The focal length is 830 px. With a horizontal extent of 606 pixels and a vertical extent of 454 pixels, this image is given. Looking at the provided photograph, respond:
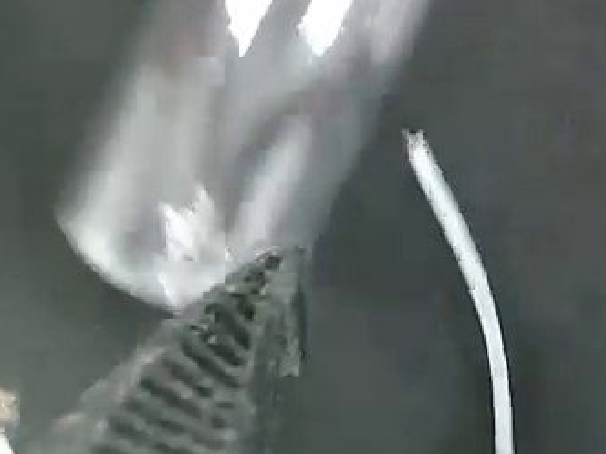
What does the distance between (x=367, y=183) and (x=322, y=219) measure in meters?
0.01

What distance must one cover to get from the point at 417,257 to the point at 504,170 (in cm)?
2.5

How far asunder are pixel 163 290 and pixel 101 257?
1.4cm

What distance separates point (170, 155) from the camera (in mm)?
170

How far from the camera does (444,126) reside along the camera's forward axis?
0.16 metres

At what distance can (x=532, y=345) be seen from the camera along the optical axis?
0.17 metres

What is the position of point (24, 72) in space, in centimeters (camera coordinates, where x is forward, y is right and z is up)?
(17.0, -5.5, 3.1)

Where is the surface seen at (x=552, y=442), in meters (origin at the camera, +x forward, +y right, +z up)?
(0.172, 0.052, -0.045)

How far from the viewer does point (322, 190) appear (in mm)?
167

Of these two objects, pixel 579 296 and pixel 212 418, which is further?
pixel 579 296

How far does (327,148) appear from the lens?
0.541 feet

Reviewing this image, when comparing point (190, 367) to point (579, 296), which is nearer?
point (190, 367)

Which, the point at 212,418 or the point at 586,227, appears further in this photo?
the point at 586,227

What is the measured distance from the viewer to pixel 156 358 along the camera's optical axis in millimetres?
106

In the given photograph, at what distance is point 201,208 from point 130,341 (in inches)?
1.28

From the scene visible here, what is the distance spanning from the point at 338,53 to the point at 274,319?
2.58 inches

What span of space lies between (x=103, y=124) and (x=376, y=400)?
80 mm

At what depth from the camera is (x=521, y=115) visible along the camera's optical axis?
15.8 centimetres

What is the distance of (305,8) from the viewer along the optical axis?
159mm

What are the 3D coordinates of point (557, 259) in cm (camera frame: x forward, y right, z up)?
(16.3, 5.1, -0.7)

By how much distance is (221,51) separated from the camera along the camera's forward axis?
164 millimetres
